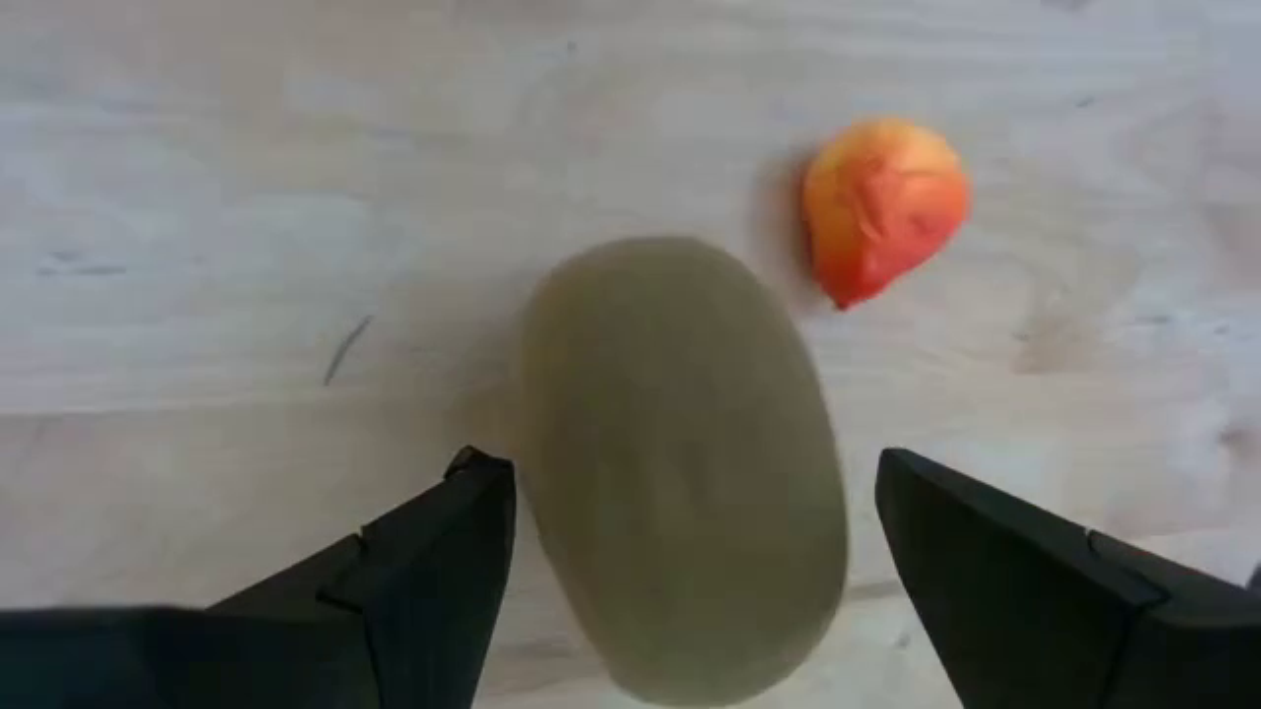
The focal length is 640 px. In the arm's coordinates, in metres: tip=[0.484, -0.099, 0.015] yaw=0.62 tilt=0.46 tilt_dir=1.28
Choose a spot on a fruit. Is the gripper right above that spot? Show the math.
Fruit: at (887, 190)
Going straight down, the gripper lands at: (654, 451)
Error right in the image ~ 0.037 m
Error up in the image ~ 0.048 m
Image right, in the arm's axes = (cos(yaw), sin(yaw)) = (cos(0.62), sin(0.62)) = (0.814, 0.581)
Image up, in the arm's axes = (-sin(yaw), cos(yaw)) = (-0.581, 0.814)
Move = error right * image right + error up * image up = 0.037 * (0.814, 0.581) + 0.048 * (-0.581, 0.814) = (0.002, 0.061) m
Target = tip + move = (0.484, -0.099) + (0.002, 0.061) = (0.486, -0.038) m
Distance to move = sqrt(0.002**2 + 0.061**2) = 0.061 m
Lined up (within 0.02 m)? 0.061 >= 0.02, so no
